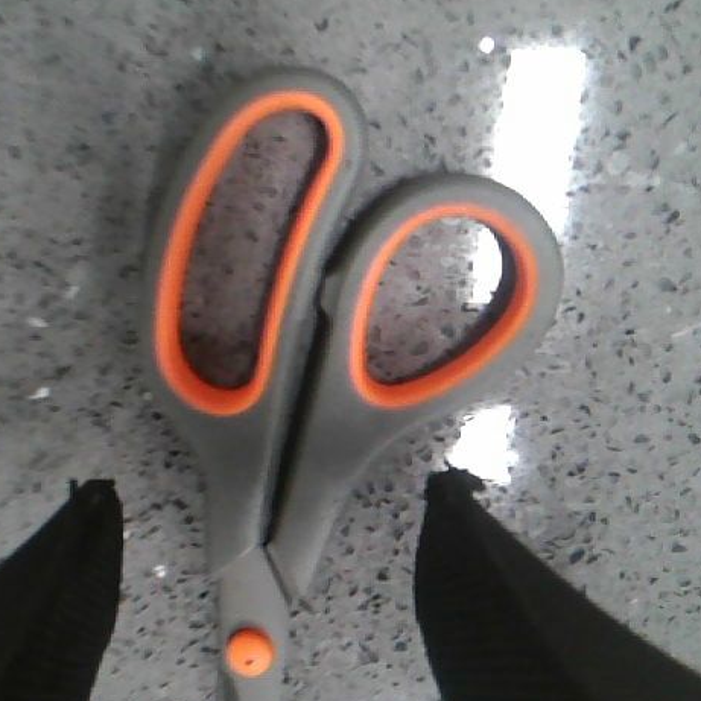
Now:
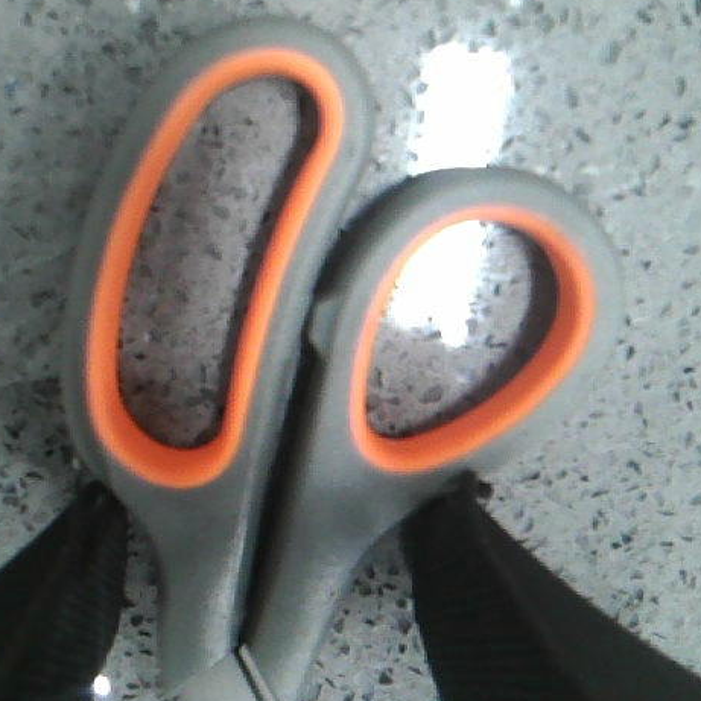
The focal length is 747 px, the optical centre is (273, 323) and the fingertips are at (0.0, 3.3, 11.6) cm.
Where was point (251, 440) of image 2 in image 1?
[275, 382]
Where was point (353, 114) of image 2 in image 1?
[350, 136]
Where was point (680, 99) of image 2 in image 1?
[618, 117]
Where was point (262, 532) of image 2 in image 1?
[285, 452]
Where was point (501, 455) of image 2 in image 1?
[473, 397]
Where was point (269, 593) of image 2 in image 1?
[289, 502]
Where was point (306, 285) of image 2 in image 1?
[318, 263]
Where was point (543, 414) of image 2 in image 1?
[502, 361]
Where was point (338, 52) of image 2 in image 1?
[339, 91]
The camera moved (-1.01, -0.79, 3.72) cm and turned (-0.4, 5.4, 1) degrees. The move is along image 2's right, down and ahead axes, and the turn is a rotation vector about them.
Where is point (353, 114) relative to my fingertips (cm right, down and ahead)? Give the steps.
Match in image 1: (350, 136)
Lens distortion: small
With the camera's turn undone = (350, 136) rotated by (0.4, -5.4, -1) degrees = (276, 131)
Disparity in x = 276 - 353 = -77 px
Pixels from centre = 276 - 273 = 3 px
Depth = (focal length · move right - pixels from centre · move ahead) / disparity = (747 · (-1.01) - 3 · 3.72) / (-77) = (-754.47 - 11.16) / (-77) = -765.63 / (-77) = 9.9 cm
Right of the camera = (x - centre x) · depth / focal length = (353 - 273) · 9.9 / 747 = 1.1 cm
Down from the camera = (y - centre y) · depth / focal length = (114 - 323) · 9.9 / 747 = -2.8 cm
From the fingertips = (right, down, depth) - fingertips = (1.1, -2.8, 9.9) - (0.0, 3.3, 11.6) = (1.1, -6.1, -1.7) cm
Is that point where the fingertips would close? no
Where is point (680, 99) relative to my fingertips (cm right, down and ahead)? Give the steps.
Match in image 1: (618, 117)
Lens distortion: small
With the camera's turn undone = (618, 117) rotated by (0.4, -5.4, -1) degrees = (533, 114)
Disparity in x = 533 - 680 = -147 px
Pixels from centre = 533 - 273 = 260 px
Depth = (focal length · move right - pixels from centre · move ahead) / disparity = (747 · (-1.01) - 260 · 3.72) / (-147) = (-754.47 - 967.2) / (-147) = -1721.67 / (-147) = 11.7 cm
Right of the camera = (x - centre x) · depth / focal length = (680 - 273) · 11.7 / 747 = 6.4 cm
Down from the camera = (y - centre y) · depth / focal length = (99 - 323) · 11.7 / 747 = -3.5 cm
From the fingertips = (right, down, depth) - fingertips = (6.4, -3.5, 11.7) - (0.0, 3.3, 11.6) = (6.4, -6.8, 0.1) cm
Is that point where the fingertips would close? no
